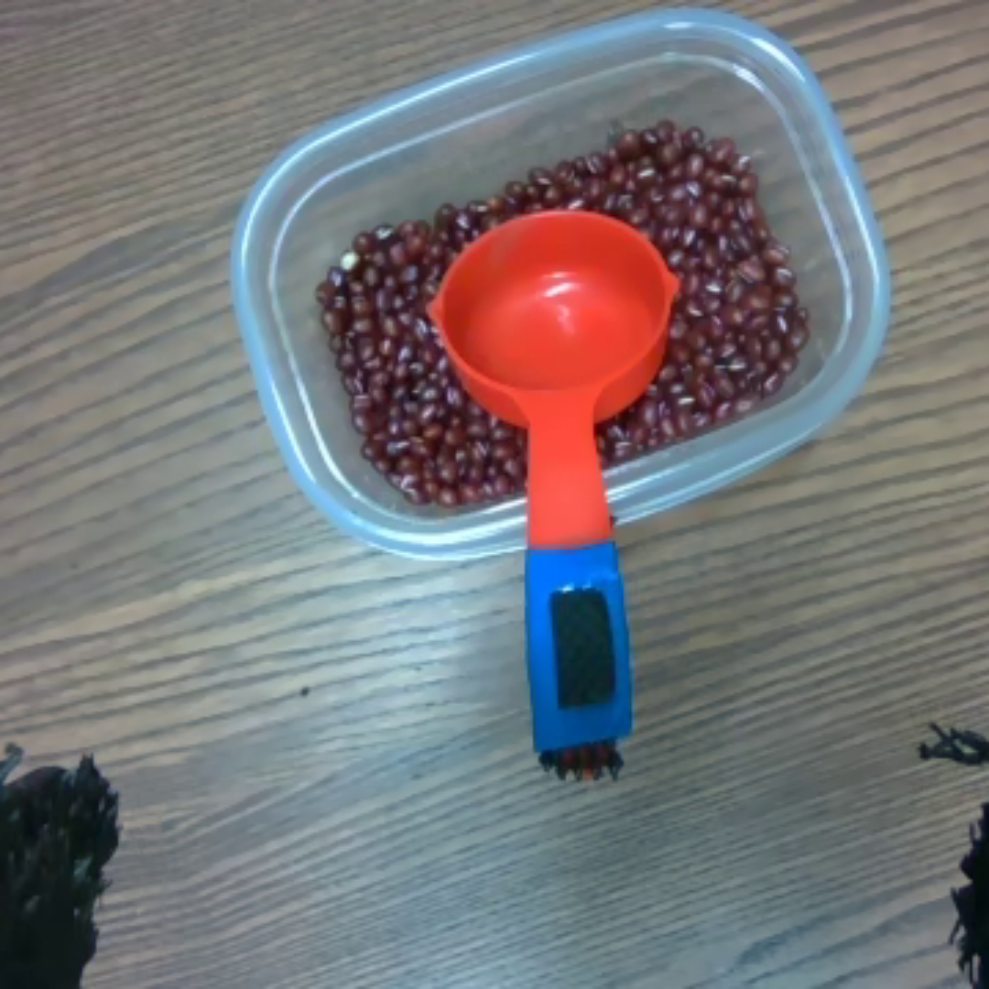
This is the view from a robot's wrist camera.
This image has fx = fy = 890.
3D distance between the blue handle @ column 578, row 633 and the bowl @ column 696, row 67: 6 inches.
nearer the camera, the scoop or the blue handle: The blue handle.
